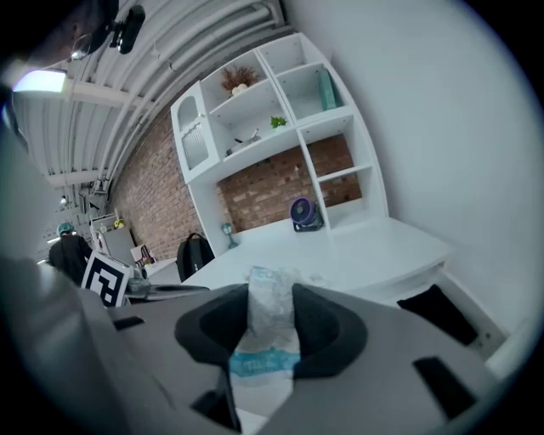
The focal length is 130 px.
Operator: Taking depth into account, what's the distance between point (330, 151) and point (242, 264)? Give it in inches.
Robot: Roughly 32.7 in in a straight line.
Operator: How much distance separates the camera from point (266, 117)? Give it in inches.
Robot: Roughly 28.1 in from the viewpoint.
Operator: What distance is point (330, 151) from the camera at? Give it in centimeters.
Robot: 73.0 cm, roughly.
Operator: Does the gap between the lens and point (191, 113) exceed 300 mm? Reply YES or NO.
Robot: YES
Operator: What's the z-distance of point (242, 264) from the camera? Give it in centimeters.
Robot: Around 55.7 cm.
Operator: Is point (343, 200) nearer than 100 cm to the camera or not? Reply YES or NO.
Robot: YES
